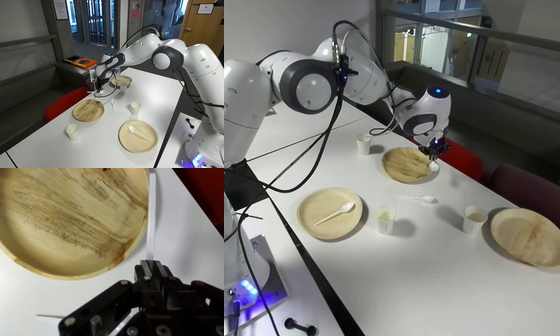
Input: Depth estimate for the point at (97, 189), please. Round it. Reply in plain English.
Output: Relative to the camera, the point at (97, 189) sits at a depth of 27 centimeters.
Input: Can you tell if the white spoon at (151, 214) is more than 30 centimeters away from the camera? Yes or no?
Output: no
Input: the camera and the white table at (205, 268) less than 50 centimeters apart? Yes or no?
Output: yes
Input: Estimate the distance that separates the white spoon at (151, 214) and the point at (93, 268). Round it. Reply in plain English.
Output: A string stretched from the white spoon at (151, 214) to the point at (93, 268) would measure 14 centimeters.
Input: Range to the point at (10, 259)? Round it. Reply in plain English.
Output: The camera sees the point at (10, 259) at a depth of 27 centimeters.
